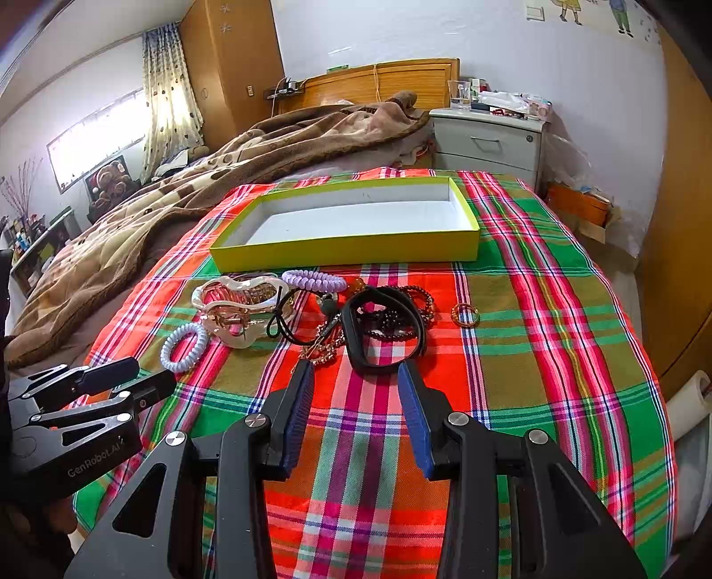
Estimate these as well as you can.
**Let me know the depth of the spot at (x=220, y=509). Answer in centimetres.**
4.2 centimetres

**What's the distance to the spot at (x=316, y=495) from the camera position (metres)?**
0.117 metres

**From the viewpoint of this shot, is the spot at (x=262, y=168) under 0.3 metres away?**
No

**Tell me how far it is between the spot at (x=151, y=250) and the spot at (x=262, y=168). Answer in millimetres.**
341 millimetres

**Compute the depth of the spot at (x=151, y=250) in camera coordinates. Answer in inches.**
18.3 inches

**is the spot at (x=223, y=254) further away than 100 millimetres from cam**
Yes

